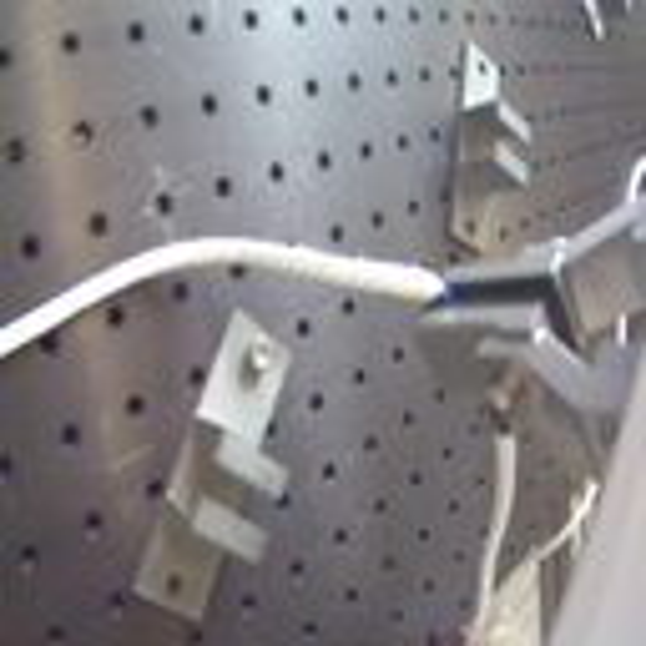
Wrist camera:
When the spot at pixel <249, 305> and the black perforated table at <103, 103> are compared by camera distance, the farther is the spot at pixel <249, 305>.
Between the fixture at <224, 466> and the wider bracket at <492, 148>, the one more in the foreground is the fixture.
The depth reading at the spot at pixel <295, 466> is 0.218 meters.
